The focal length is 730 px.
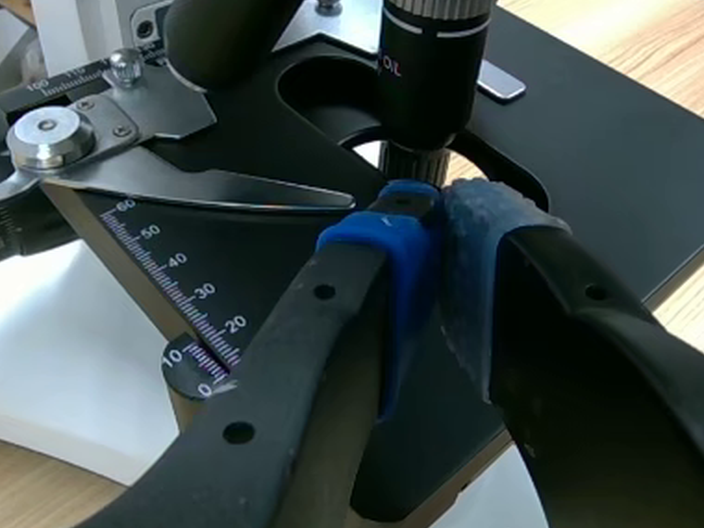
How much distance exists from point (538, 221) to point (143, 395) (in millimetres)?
201

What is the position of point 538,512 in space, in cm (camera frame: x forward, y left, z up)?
(24.7, -6.3, -8.3)

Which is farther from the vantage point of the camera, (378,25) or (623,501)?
(378,25)

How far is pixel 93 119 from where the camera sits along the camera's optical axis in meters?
0.169

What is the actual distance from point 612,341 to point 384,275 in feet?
0.112

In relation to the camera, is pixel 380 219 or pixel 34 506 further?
pixel 34 506

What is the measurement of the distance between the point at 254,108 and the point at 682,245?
10.4 cm

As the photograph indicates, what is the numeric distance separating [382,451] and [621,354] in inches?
2.12

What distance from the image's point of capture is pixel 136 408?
0.273 metres

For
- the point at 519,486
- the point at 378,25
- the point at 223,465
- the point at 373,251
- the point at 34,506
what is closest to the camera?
the point at 223,465

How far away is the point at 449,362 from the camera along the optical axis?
134 mm

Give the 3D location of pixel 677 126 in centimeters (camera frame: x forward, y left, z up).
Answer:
(18.2, -8.4, 3.5)

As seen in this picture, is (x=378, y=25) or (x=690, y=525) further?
(x=378, y=25)

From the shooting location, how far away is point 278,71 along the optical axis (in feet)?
0.624

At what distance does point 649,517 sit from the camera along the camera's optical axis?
7.7 centimetres

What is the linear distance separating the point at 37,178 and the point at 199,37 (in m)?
0.046

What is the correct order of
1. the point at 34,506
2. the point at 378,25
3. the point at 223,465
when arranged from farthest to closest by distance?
the point at 34,506, the point at 378,25, the point at 223,465

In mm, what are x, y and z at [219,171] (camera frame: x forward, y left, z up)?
(161, 29, 21)

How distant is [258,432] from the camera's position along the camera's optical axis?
0.073 meters

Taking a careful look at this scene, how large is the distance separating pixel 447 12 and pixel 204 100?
70 millimetres

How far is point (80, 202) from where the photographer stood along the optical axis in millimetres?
157

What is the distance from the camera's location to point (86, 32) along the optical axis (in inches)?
7.75

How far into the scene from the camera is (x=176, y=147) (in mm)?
167
